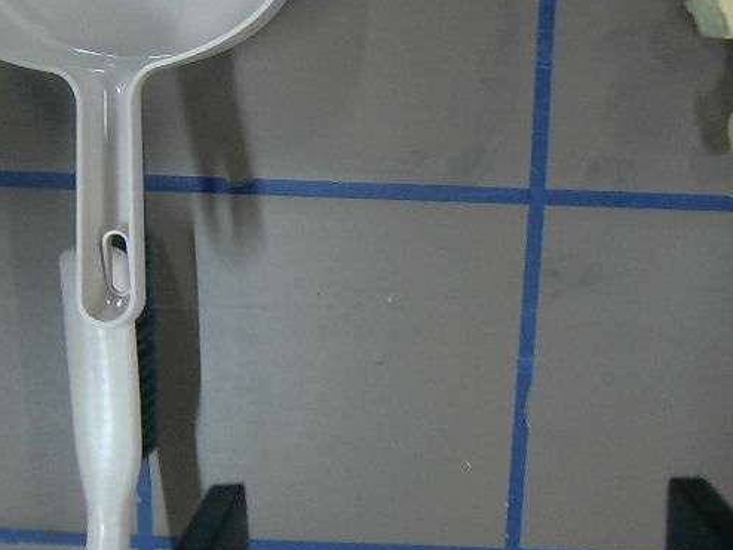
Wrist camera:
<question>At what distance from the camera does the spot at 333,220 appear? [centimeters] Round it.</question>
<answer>42 centimeters</answer>
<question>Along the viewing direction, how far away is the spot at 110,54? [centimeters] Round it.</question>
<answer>41 centimeters</answer>
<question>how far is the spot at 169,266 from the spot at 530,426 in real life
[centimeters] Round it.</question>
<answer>25 centimeters</answer>
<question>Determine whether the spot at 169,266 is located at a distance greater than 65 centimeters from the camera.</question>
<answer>no</answer>
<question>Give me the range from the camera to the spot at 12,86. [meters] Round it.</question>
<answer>0.42 meters</answer>
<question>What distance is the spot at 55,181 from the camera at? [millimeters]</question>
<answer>428 millimeters</answer>
